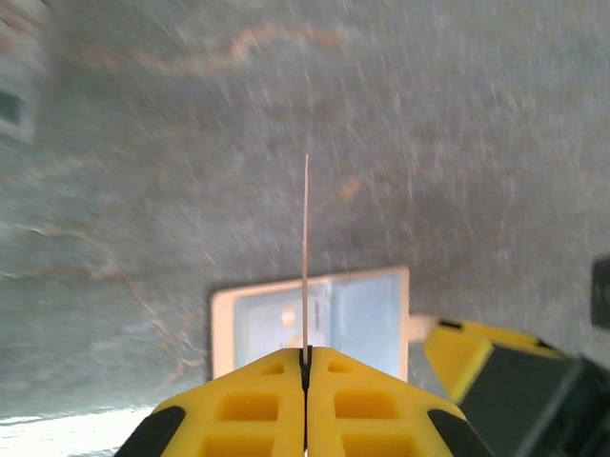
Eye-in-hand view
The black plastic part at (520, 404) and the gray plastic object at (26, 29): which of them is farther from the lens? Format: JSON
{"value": "black plastic part"}
